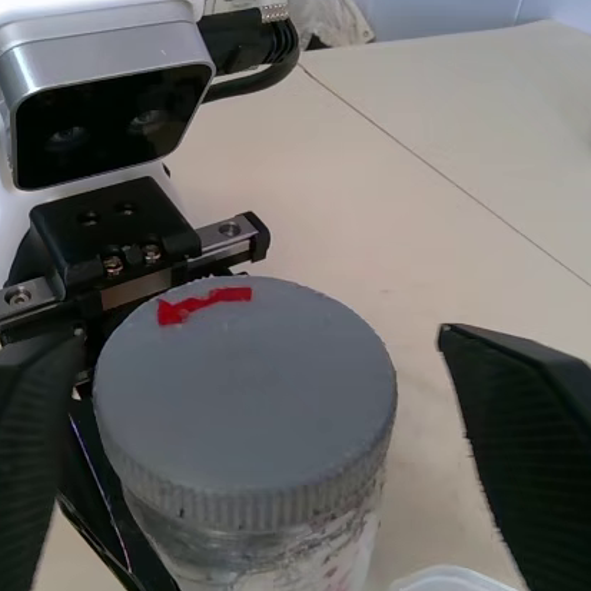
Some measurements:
**How wide does the ribbed grey lid measure? Answer in a sentence.**
To fit around the ribbed grey lid, the fingers should spread 4.6 centimeters.

**What's the depth of the ribbed grey lid in this frame? Answer in a sentence.**
The distance from the camera to the ribbed grey lid is 8.3 centimeters.

